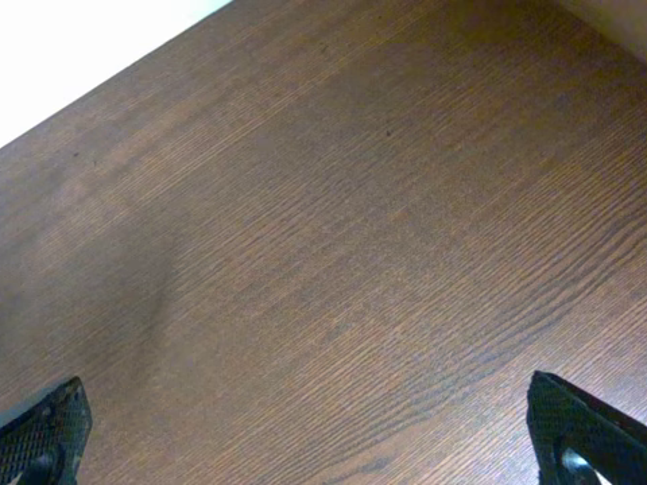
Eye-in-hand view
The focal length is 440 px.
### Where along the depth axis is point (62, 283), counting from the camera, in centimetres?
34.7 cm

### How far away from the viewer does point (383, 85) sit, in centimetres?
39.4 cm

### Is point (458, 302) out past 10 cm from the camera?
Yes

